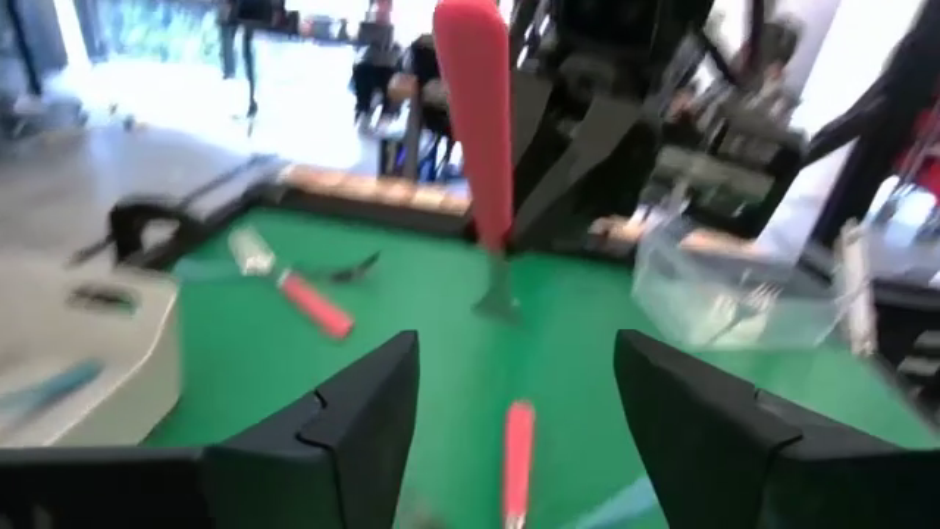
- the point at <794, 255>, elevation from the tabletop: 0.05m
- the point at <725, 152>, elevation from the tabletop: 0.22m
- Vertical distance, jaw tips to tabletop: 0.19m
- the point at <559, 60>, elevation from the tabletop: 0.25m
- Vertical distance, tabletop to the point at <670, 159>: 0.21m
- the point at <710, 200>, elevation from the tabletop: 0.20m
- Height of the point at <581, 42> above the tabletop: 0.25m
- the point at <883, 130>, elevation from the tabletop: 0.20m
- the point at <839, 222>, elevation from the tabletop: 0.10m
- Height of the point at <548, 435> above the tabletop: 0.00m
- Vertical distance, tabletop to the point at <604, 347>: 0.00m
